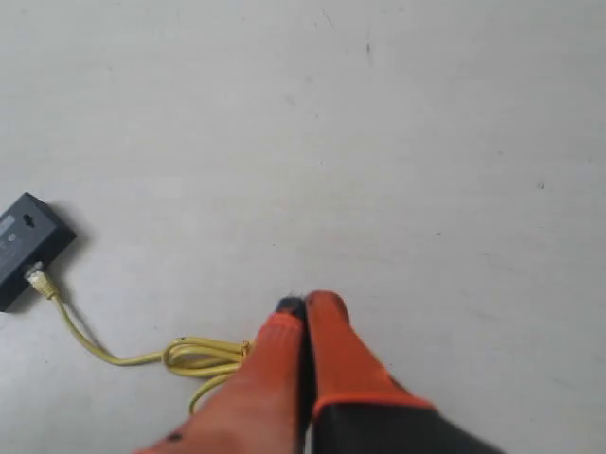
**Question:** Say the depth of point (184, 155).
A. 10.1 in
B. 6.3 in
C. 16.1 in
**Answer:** C. 16.1 in

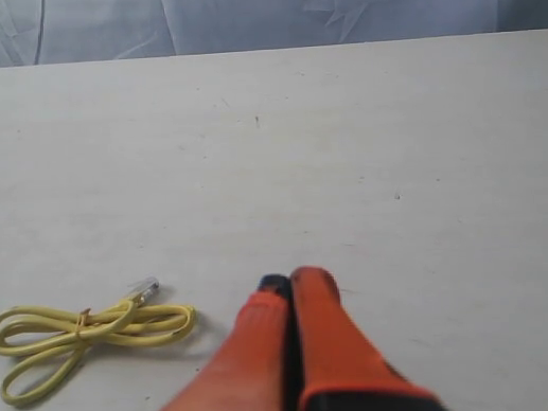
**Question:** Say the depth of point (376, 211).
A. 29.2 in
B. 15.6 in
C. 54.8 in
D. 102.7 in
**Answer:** B. 15.6 in

